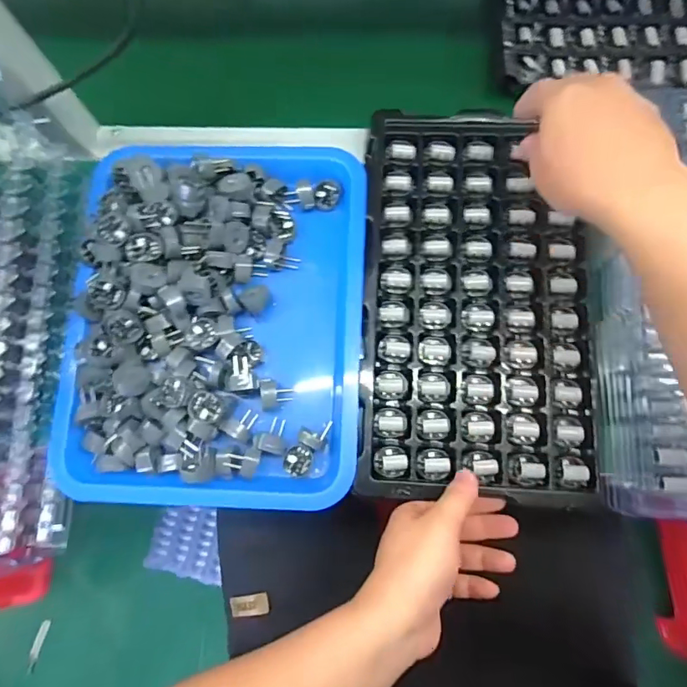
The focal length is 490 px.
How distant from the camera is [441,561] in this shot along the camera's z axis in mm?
334

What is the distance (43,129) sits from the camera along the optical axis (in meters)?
0.440

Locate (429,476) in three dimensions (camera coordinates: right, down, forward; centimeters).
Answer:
(7.2, 11.2, 40.8)

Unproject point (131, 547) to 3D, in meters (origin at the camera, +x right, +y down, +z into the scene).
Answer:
(-0.501, 0.483, 1.150)

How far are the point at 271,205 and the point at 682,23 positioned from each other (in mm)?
458

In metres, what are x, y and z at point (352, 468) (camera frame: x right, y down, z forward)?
(0.007, 0.103, 0.401)

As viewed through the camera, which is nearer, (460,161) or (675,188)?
(675,188)

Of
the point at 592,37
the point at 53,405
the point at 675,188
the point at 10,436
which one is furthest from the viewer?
the point at 592,37

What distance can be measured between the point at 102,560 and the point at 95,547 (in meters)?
0.034

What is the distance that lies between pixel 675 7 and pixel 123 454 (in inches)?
27.67

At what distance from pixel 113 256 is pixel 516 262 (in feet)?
1.186

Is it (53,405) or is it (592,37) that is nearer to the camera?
(53,405)

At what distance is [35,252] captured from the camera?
409 millimetres

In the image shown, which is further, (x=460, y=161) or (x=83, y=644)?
(x=83, y=644)

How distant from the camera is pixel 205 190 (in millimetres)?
449

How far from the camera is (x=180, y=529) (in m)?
1.031

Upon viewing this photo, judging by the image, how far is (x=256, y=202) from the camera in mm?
462

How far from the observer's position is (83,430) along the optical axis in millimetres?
423

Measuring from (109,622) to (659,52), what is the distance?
4.651ft

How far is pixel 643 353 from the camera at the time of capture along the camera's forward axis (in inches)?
15.54

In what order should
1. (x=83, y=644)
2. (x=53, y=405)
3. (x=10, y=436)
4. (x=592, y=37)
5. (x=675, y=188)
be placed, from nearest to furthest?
(x=675, y=188), (x=10, y=436), (x=53, y=405), (x=592, y=37), (x=83, y=644)

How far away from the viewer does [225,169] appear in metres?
0.455

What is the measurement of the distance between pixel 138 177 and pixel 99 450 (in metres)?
0.243
